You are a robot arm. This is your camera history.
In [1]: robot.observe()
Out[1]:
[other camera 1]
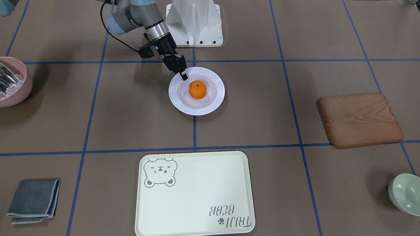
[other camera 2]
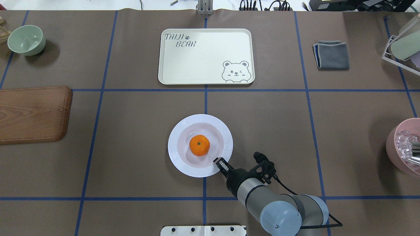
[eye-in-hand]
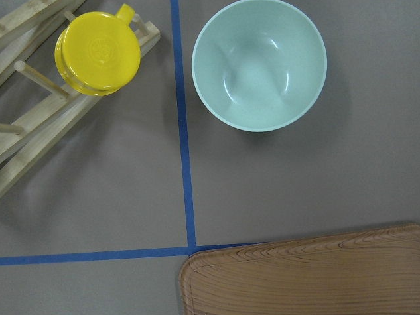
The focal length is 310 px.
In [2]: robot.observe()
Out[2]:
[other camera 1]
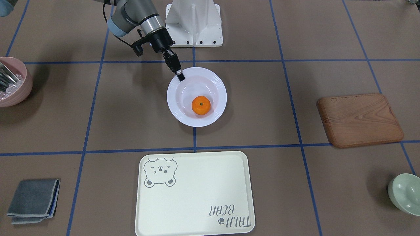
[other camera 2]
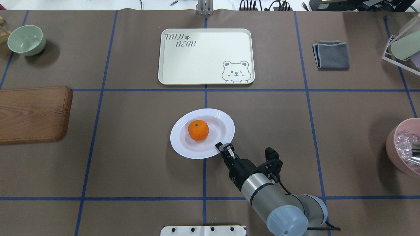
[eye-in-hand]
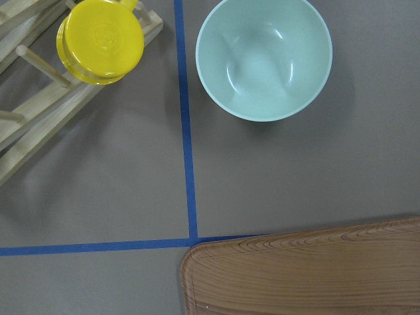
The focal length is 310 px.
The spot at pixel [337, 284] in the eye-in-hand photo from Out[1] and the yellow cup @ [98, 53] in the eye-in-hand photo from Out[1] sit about 33.9cm from each other.
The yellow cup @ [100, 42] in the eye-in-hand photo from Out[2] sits 26.6cm from the camera.
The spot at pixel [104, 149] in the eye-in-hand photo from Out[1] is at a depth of 36.9cm.
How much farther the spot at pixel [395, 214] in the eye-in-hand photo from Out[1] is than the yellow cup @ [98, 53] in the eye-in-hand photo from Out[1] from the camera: 7.9cm.
